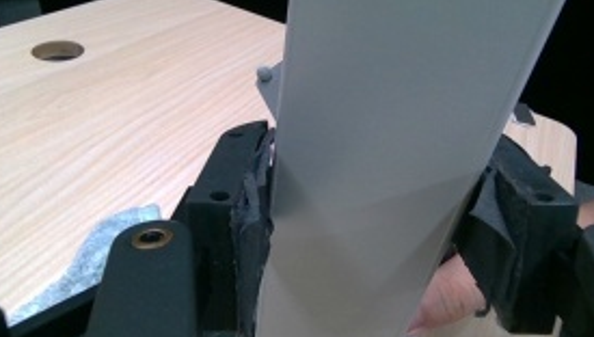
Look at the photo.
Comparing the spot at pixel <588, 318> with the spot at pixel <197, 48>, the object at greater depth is the spot at pixel <197, 48>.
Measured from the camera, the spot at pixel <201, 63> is 0.514 metres away.
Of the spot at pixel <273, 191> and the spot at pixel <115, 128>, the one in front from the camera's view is the spot at pixel <273, 191>.
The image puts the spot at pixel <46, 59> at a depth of 0.479 metres.
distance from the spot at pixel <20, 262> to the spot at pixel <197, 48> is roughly 0.320 metres
